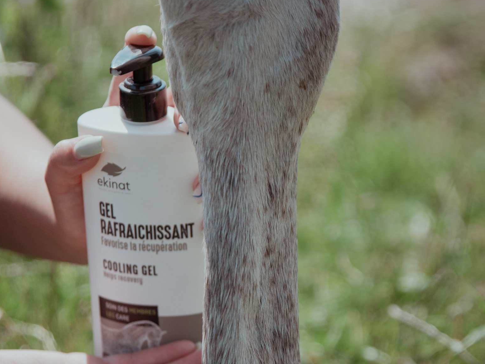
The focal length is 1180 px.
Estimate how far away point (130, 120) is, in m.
0.842
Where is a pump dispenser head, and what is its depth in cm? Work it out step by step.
Location: (141, 84)
Edges: (132, 44), (147, 122)
Size in pixels = sqrt((147 - 132)**2 + (122 - 44)**2) = 79 px
True size ~ 5.6 cm
Distance = focal length * true size / size in pixels = 1180 * 5.6 / 79 = 83.6 cm
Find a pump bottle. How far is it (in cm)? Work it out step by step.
Location: (141, 218)
Edges: (132, 45), (144, 347)
Size in pixels = sqrt((144 - 132)**2 + (347 - 45)**2) = 302 px
True size ~ 22.0 cm
Distance = focal length * true size / size in pixels = 1180 * 22.0 / 302 = 86.0 cm
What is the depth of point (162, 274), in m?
0.865
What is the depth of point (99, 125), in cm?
84.8
